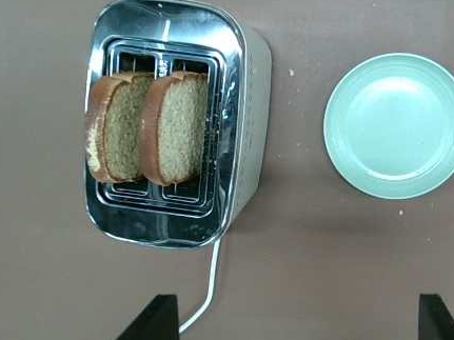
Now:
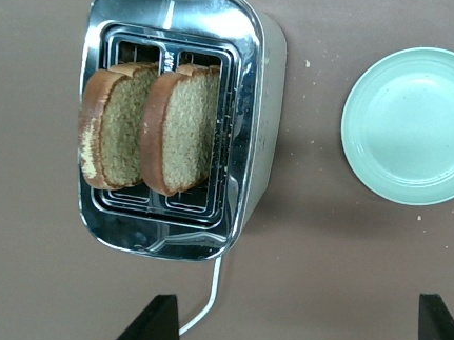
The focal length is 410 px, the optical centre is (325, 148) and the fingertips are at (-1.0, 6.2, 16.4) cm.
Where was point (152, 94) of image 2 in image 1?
[148, 95]
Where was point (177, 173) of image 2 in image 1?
[172, 165]
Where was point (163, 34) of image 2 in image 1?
[158, 45]
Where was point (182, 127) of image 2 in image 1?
[175, 125]
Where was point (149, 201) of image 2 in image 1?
[147, 194]
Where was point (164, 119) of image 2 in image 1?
[159, 116]
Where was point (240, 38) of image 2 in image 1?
[225, 46]
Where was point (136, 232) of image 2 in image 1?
[136, 222]
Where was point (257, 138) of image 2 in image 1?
[243, 135]
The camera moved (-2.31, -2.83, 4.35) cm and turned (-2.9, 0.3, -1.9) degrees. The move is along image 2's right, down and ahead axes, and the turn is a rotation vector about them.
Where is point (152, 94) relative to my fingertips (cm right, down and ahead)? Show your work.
Match in image 1: (148, 95)
Lens distortion: small
Corrected for the turn = (148, 95) rotated by (2.9, -0.3, 1.9) degrees = (146, 68)
Shift in y = 68 - 94 = -26 px
Pixels from centre = 68 - 148 = -80 px
Depth = (focal length * move down - pixels from centre * move ahead) / shift = (410 * (-2.83) - (-80) * 4.35) / (-26) = (-1160.3 - (-348)) / (-26) = -812.3 / (-26) = 31.2 cm
Right of the camera ≈ -13.3 cm
Down from the camera ≈ -4.2 cm
Offset = (right, down, depth) - fingertips = (-13.3, -4.2, 31.2) - (-1.0, 6.2, 16.4) = (-12.3, -10.4, 14.8) cm
Would closing now pinch that exact spot? no
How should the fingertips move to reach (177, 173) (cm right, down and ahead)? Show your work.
Match in image 1: (172, 165)
Lens distortion: small
Corrected for the turn = (172, 165) rotated by (2.9, -0.3, 1.9) degrees = (169, 139)
Shift in y = 139 - 173 = -34 px
Pixels from centre = 139 - 148 = -9 px
Depth = (focal length * move down - pixels from centre * move ahead) / shift = (410 * (-2.83) - (-9) * 4.35) / (-34) = (-1160.3 - (-39.15)) / (-34) = -1121.15 / (-34) = 33.0 cm
Right of the camera = (x - centre x) * depth / focal length = (177 - 325) * 33.0 / 410 = -11.9 cm
Down from the camera = (y - centre y) * depth / focal length = (173 - 148) * 33.0 / 410 = 2.0 cm
Offset = (right, down, depth) - fingertips = (-11.9, 2.0, 33.0) - (-1.0, 6.2, 16.4) = (-10.9, -4.2, 16.6) cm
Would closing now pinch that exact spot? no
